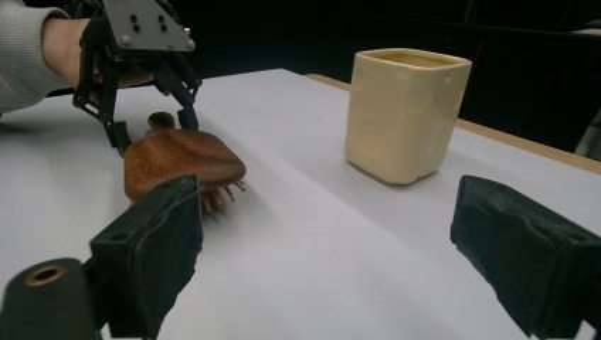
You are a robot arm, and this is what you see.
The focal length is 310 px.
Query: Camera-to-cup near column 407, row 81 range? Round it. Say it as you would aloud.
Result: twenty-four centimetres
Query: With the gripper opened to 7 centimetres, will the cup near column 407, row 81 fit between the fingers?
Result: no
